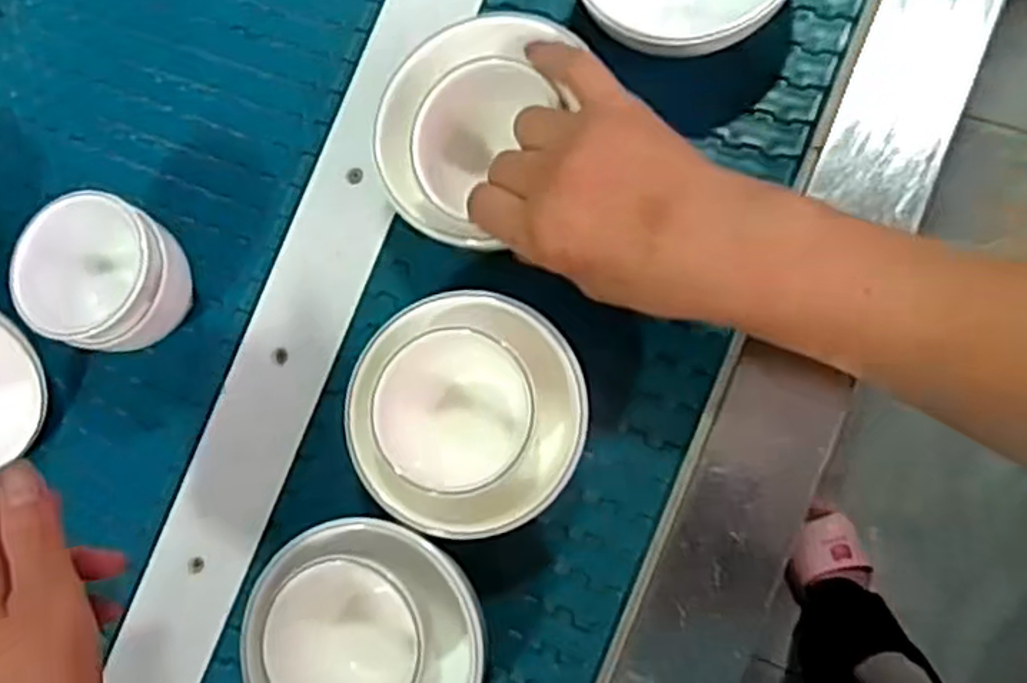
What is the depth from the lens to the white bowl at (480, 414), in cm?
43.4
